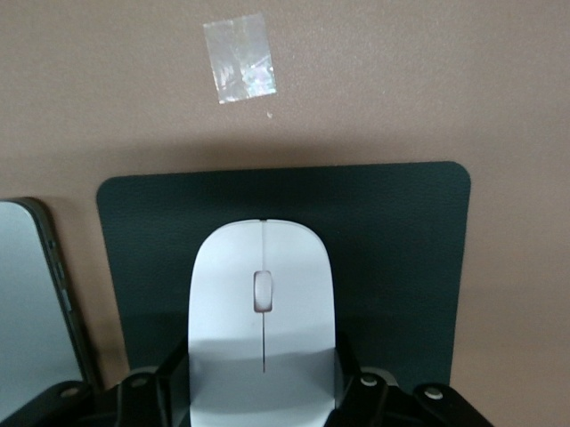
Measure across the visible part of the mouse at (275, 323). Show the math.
Physical size: about 5.9 cm
Opposite edges: (189, 323), (334, 323)
Apparent size = 334 - 189 = 145 px
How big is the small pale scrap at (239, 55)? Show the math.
Physical size: about 2.9 cm
Opposite edges: (233, 20), (248, 98)
Apparent size = sqrt((248 - 233)^2 + (98 - 20)^2) = 79 px
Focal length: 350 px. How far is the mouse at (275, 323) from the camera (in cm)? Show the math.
Depth = focal length * physical size / apparent size = 350 * 5.9 / 145 = 14.2 cm
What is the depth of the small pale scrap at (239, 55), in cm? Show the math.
Depth = focal length * physical size / apparent size = 350 * 2.9 / 79 = 12.8 cm
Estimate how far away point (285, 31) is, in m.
0.13
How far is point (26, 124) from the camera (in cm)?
13.8
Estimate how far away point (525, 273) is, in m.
0.16
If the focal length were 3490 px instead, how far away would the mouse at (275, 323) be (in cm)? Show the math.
Depth = focal length * physical size / apparent size = 3490 * 5.9 / 145 = 142.0 cm
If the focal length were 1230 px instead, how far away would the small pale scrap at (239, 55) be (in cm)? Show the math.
Depth = focal length * physical size / apparent size = 1230 * 2.9 / 79 = 45.2 cm
